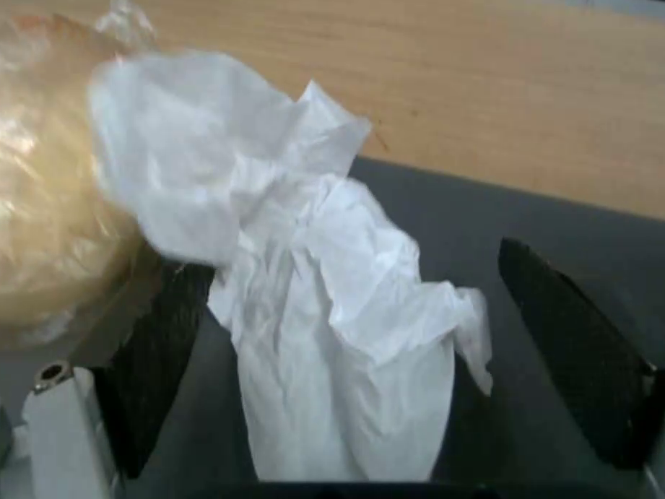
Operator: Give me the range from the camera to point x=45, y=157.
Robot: 10.1 centimeters
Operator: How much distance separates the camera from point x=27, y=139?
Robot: 9.8 centimeters
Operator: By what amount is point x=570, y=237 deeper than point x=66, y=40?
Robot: 5.5 centimeters
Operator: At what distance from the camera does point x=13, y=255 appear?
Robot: 10.0 centimeters
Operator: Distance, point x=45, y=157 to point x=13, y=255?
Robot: 2.3 centimeters
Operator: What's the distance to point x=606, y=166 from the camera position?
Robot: 20.0 centimeters
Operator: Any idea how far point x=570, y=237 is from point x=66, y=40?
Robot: 20.7 centimeters
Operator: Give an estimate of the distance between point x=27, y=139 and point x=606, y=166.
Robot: 26.4 centimeters
